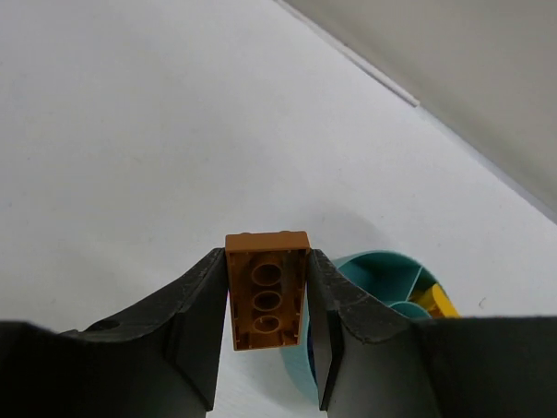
I want to know how far the spot at pixel x=256, y=40 is from the camera. Give it in millimetres. Just the number.
Answer:
438
I want to know how far the spot at pixel x=374, y=245 is from the camera. Give it in millimetres. Just the number.
Answer:
421
I want to know how far the spot at pixel x=541, y=274 is from the camera. Give it in millimetres. Just the number.
Answer:
494
I want to know how far the spot at pixel x=337, y=169 is from the camera. Give it in millimetres. Just the number.
Answer:
429
